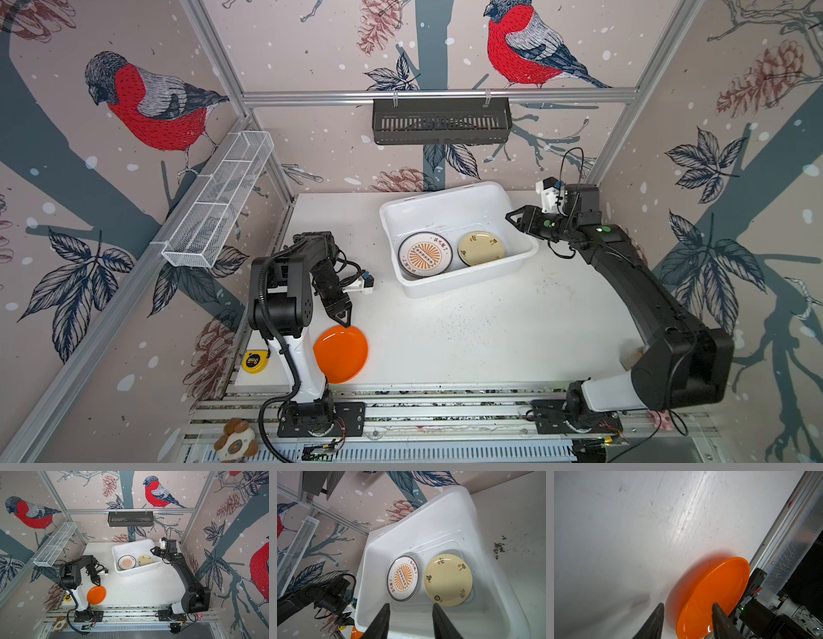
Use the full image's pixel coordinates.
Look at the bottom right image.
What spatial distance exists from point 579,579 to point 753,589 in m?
0.33

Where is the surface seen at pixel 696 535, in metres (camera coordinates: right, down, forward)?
(0.010, -0.018, 0.101)

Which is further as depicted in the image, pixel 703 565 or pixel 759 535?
pixel 759 535

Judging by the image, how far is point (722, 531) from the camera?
0.12 meters

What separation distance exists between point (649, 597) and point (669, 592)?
2.2 cm

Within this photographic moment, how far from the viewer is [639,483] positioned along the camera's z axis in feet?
0.20

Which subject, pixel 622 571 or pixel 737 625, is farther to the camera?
pixel 737 625

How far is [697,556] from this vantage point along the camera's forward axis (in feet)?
0.37

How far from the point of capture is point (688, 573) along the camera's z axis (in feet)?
0.38

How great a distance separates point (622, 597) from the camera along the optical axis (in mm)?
85

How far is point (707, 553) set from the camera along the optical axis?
12.1 centimetres

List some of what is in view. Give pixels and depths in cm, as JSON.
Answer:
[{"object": "orange plate", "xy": [714, 590], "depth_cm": 15.6}]

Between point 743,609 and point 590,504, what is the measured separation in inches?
12.02

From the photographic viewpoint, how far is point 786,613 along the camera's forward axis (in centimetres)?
68.6

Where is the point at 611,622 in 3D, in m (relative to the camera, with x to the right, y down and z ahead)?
(-0.072, 0.062, 0.089)

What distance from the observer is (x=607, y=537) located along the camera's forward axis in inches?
2.50

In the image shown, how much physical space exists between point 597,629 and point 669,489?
0.422 ft

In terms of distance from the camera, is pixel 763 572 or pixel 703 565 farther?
pixel 763 572
